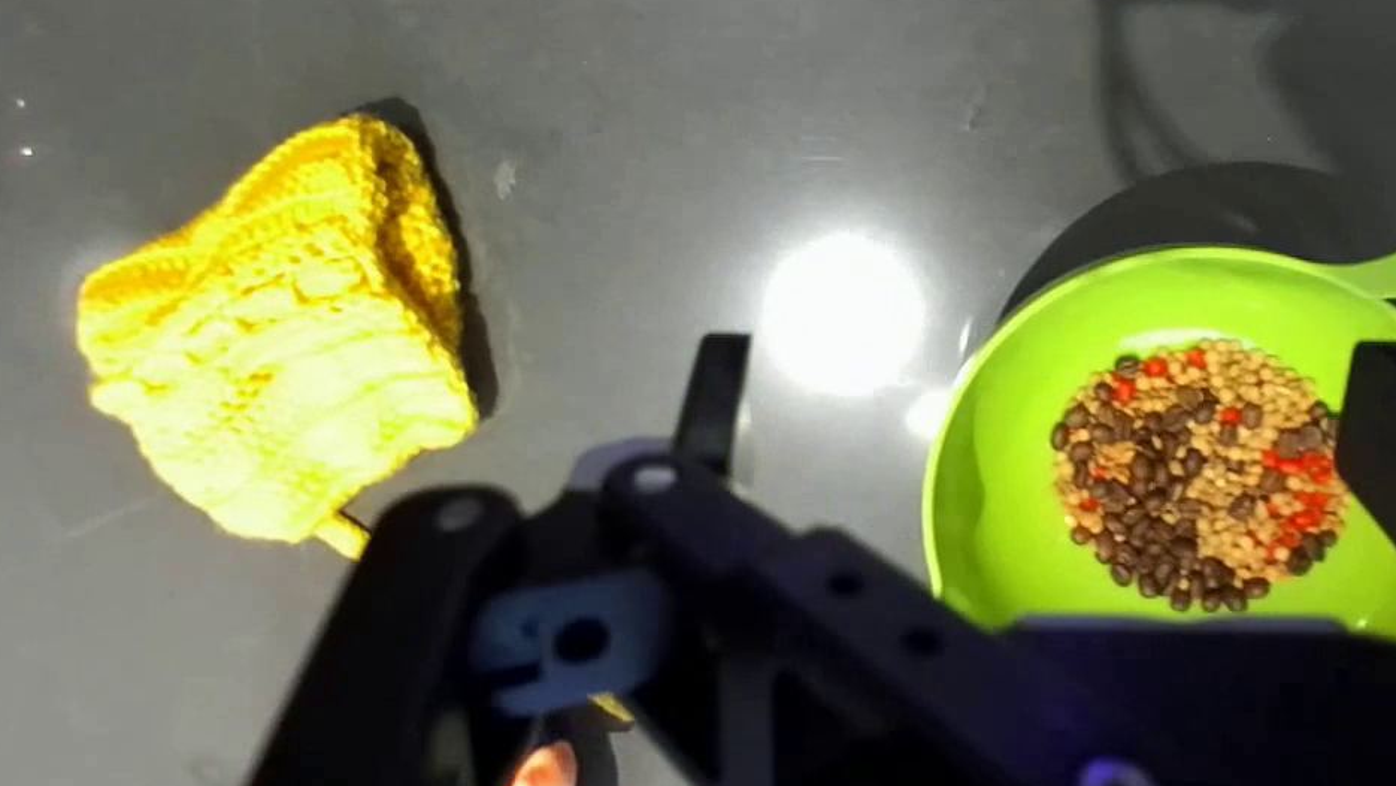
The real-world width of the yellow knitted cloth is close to 16.7 centimeters.
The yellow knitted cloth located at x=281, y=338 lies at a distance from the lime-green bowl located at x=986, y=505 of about 30.3 centimeters.
